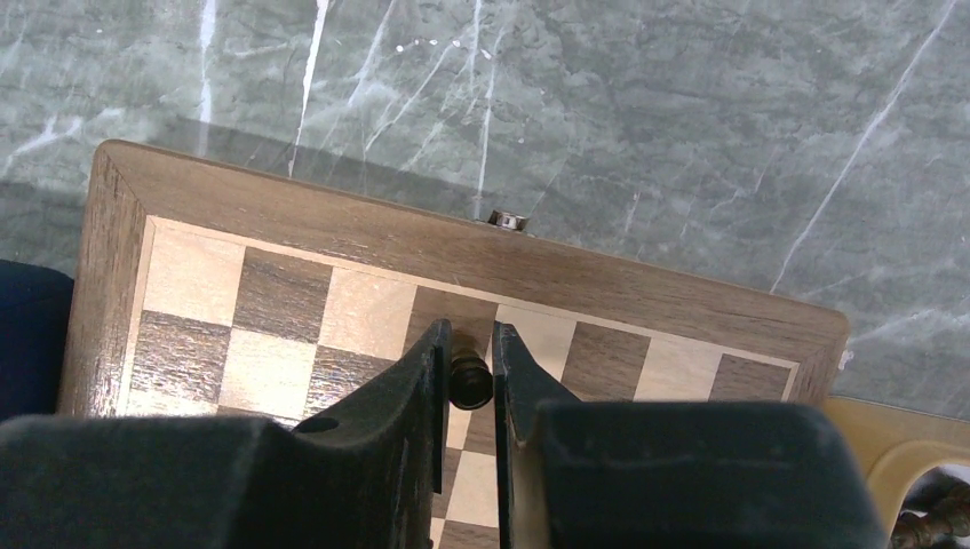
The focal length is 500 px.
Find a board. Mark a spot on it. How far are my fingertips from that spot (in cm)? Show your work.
Where the fingertips would meet: pixel (474, 334), depth ≈ 14.9 cm
Board: pixel (261, 313), depth ≈ 17.7 cm
Forward = object depth - fingertip depth = 17.7 - 14.9 = 2.8 cm
Right of the fingertips ≈ -7.8 cm
Down from the fingertips ≈ -0.4 cm
Distance = √(forward² + right² + down²) = √(2.8² + (-7.8)² + (-0.4)²) = 8.3 cm
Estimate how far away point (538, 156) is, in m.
0.20
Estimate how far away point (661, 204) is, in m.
0.21
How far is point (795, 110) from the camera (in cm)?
20.9
